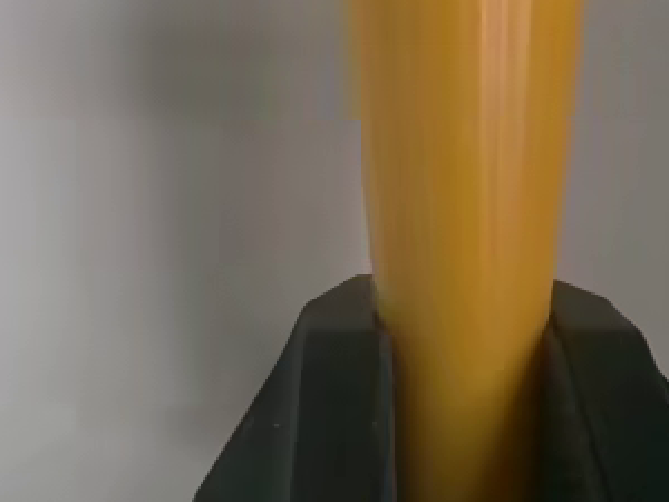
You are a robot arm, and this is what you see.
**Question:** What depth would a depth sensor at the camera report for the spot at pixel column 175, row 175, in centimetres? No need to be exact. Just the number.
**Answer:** 12

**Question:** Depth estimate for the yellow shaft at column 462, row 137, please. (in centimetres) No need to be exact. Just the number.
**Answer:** 7

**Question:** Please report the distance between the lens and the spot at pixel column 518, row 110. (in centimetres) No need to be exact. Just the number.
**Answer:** 7

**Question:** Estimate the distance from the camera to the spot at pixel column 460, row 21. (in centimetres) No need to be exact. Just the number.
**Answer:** 7

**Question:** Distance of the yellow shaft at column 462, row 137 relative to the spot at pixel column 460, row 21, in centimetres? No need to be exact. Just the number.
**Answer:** 1

